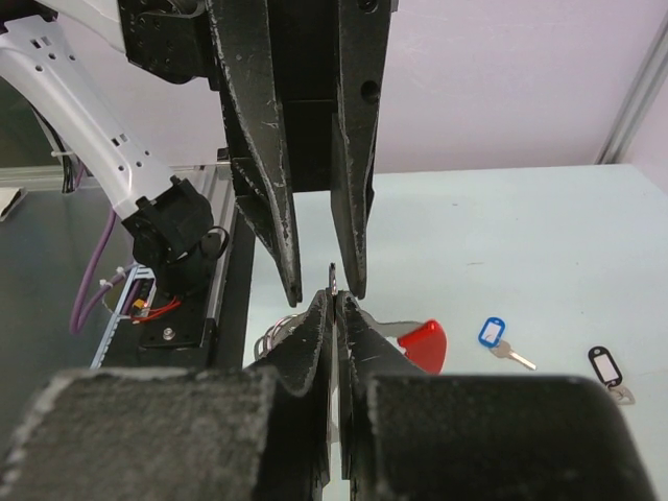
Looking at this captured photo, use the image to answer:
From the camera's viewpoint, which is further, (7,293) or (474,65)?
(474,65)

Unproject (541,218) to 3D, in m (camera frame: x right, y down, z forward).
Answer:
(0.324, -0.055, 0.650)

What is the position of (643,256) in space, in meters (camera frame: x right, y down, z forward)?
(0.442, 0.005, 0.585)

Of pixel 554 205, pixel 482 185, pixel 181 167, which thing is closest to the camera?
pixel 554 205

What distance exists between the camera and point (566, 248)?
597 mm

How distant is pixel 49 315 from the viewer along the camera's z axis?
514 millimetres

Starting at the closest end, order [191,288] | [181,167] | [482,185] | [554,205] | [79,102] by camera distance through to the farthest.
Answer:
[79,102] → [191,288] → [554,205] → [482,185] → [181,167]

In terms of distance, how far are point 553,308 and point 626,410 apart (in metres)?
0.138

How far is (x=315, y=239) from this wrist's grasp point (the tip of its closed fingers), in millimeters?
470

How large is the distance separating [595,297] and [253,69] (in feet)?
1.775

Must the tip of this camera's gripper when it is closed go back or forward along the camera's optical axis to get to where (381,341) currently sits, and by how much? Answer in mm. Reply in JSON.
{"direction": "back", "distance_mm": 54}

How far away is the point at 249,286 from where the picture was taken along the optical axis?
1.820 ft

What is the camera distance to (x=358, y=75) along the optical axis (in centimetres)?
15.9

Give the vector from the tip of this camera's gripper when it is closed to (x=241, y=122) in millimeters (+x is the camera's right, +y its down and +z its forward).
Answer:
(-35, -66, 4)

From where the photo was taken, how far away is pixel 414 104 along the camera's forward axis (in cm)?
72.1

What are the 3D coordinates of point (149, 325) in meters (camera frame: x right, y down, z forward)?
(-0.228, 0.087, 0.490)

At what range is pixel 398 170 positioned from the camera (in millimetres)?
808

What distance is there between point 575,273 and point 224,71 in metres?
0.560

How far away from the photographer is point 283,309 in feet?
1.707

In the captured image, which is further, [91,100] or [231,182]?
[231,182]

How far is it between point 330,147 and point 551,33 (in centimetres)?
66.1

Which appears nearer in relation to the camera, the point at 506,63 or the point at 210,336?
the point at 210,336

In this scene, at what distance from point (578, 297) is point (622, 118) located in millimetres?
438

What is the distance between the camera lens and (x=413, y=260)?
0.581 metres

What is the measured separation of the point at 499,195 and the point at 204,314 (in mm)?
511

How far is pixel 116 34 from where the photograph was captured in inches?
11.55

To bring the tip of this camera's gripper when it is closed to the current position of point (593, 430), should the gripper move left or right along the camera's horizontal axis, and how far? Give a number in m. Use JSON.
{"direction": "right", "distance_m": 0.021}
